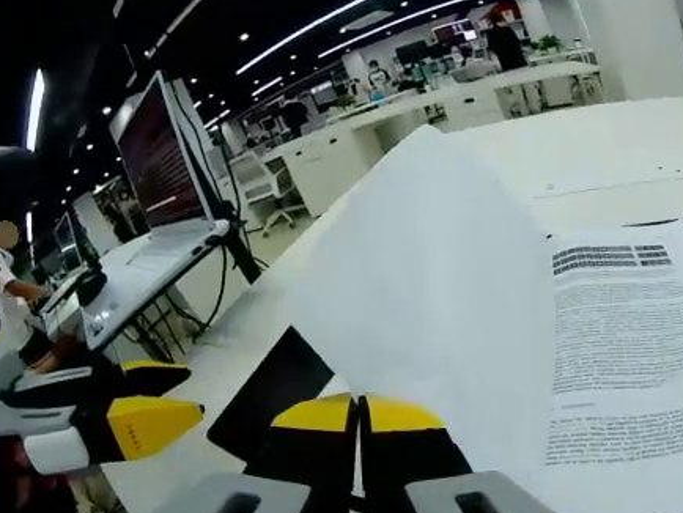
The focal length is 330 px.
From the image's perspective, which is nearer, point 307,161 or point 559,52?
point 307,161

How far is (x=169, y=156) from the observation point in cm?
42.6

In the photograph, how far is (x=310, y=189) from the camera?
2.877 meters

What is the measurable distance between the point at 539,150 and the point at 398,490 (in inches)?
27.10

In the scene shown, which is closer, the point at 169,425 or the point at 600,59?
the point at 169,425

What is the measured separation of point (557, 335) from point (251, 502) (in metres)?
0.239

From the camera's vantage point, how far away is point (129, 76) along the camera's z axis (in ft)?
10.873

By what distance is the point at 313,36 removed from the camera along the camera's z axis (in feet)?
16.456

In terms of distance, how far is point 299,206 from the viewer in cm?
332.6

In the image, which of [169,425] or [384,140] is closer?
[169,425]

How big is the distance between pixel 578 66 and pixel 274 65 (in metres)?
5.041

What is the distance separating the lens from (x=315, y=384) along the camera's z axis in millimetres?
294

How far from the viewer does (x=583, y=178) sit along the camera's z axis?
15.62 inches

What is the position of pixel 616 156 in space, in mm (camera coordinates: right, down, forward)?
(468, -171, 405)

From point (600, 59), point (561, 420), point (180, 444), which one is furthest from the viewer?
point (600, 59)

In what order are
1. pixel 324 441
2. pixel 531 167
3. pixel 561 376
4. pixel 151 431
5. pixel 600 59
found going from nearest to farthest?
pixel 324 441, pixel 151 431, pixel 561 376, pixel 531 167, pixel 600 59

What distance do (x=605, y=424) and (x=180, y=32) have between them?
4.837 meters

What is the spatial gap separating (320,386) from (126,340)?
5.140 feet

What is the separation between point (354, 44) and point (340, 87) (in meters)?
1.006

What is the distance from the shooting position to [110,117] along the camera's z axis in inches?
154.01

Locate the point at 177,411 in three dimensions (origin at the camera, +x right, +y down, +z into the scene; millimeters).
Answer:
(-78, 73, 131)

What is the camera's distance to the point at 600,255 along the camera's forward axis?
0.811 feet

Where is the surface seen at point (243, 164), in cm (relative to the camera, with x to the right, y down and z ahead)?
(-99.9, -92.8, 317.3)
